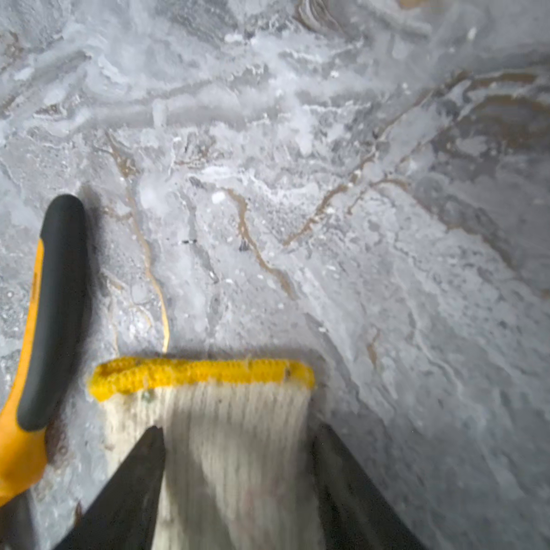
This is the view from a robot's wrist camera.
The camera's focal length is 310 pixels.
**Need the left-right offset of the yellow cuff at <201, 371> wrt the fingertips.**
Left by 1.3 centimetres

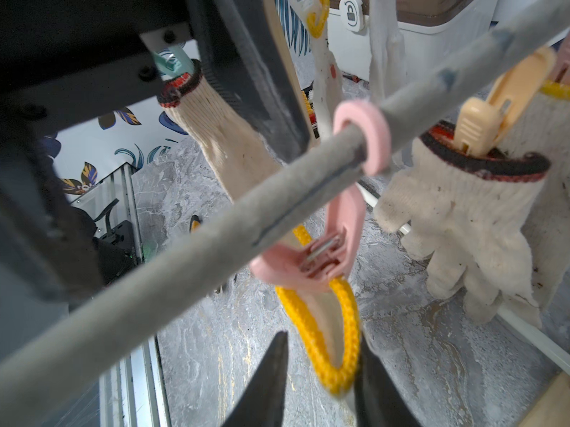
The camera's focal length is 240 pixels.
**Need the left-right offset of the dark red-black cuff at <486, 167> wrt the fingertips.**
Right by 7.9 centimetres

